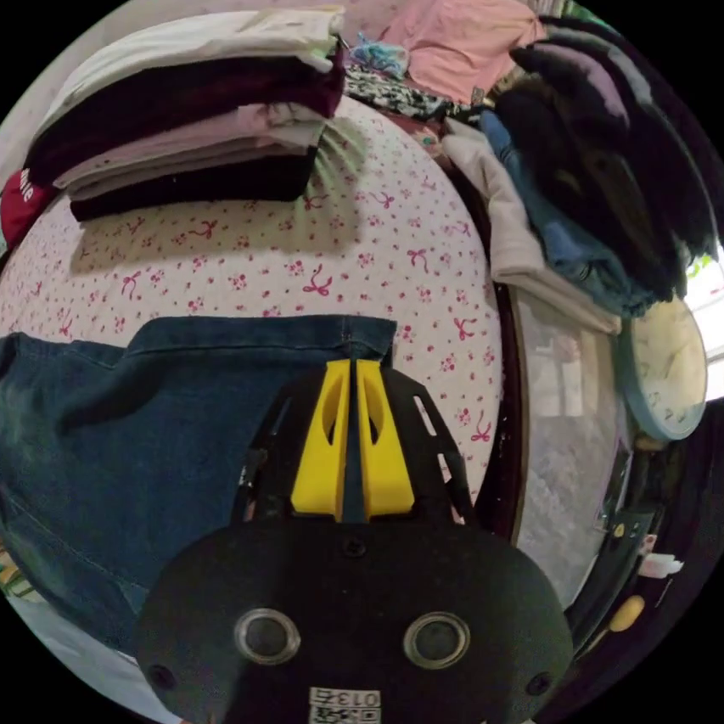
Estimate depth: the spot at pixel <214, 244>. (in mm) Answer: approx. 186 mm
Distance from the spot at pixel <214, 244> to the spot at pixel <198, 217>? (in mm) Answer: approx. 49 mm
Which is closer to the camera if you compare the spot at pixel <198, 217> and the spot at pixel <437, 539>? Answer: the spot at pixel <437, 539>
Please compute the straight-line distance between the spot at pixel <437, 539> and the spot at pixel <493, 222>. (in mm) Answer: approx. 281 mm
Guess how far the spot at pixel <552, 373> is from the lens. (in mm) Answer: approx. 219 mm
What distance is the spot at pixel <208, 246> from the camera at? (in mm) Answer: approx. 185 mm
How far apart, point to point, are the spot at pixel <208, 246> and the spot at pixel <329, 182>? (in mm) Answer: approx. 154 mm
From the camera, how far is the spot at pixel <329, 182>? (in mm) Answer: approx. 229 mm
